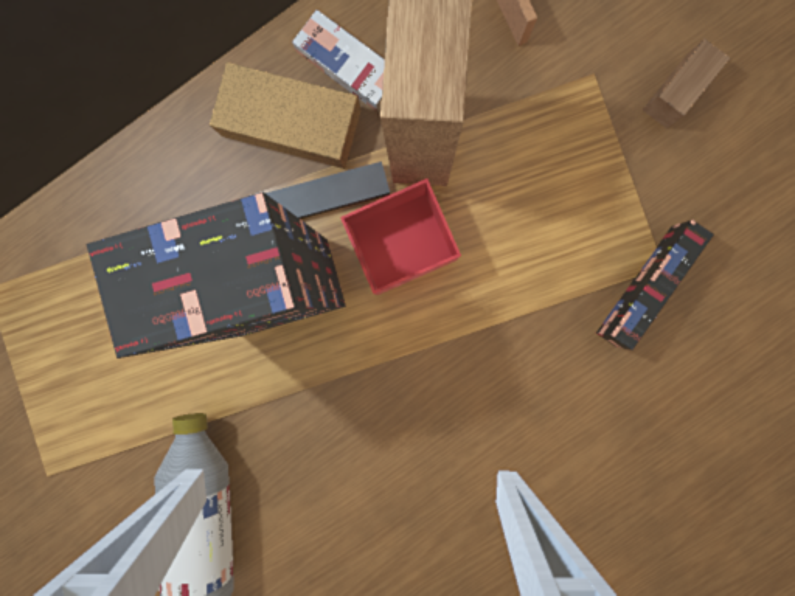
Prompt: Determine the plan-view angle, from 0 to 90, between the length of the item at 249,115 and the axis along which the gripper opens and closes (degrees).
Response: 15°

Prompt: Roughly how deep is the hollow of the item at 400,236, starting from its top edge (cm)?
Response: 4.8 cm

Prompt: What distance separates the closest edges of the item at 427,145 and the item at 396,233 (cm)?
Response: 0.7 cm

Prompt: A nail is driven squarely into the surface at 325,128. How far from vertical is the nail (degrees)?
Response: 0°

